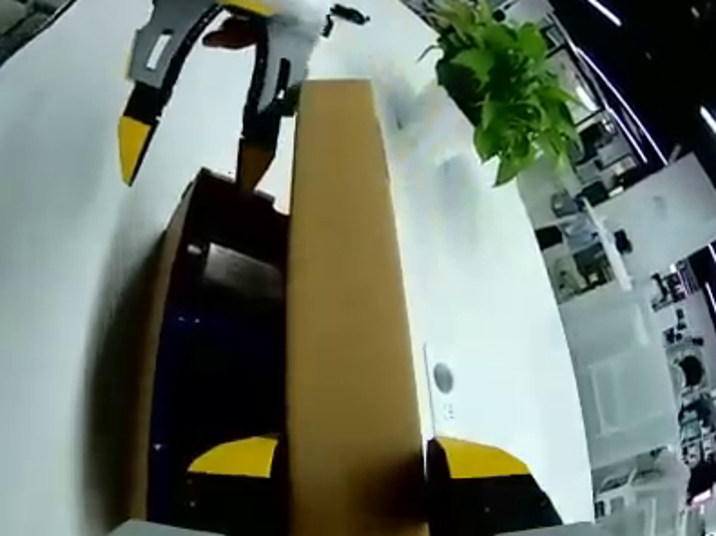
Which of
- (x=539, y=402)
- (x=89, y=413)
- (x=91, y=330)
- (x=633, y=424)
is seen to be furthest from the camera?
(x=633, y=424)

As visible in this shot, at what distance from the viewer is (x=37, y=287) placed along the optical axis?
8.09 inches

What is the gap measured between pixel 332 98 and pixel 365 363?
5.43 inches

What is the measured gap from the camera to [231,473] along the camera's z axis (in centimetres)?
8.2

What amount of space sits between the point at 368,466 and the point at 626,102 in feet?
20.890

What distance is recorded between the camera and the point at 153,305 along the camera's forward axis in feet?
0.759

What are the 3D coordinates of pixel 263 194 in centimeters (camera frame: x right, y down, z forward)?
(-7.1, -5.5, 27.8)

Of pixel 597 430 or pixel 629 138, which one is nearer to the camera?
pixel 597 430

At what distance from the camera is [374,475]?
98 mm

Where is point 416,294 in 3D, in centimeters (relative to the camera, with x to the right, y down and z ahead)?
(7.7, 3.5, 50.1)

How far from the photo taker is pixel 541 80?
0.532m

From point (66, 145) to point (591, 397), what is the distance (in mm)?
3197

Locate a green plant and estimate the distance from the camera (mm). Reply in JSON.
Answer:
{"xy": [512, 80], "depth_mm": 531}

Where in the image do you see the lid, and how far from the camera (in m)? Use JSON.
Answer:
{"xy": [352, 424], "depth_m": 0.106}

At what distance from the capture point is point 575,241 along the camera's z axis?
11.663ft

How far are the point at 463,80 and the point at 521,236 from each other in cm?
48.7

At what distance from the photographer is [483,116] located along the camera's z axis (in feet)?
1.729

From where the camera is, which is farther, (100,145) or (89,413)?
(100,145)

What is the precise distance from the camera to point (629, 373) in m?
2.286

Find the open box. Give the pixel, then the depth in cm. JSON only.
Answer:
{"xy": [211, 370], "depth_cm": 22.3}
